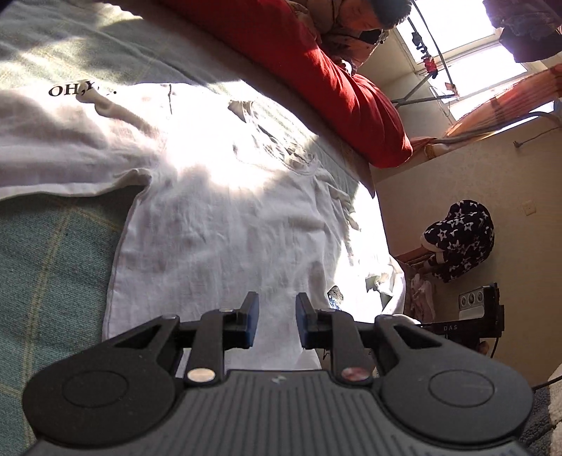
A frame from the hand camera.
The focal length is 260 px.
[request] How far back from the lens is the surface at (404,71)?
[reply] Roughly 1991 mm from the viewpoint.
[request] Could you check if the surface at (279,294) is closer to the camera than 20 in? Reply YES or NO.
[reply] YES.
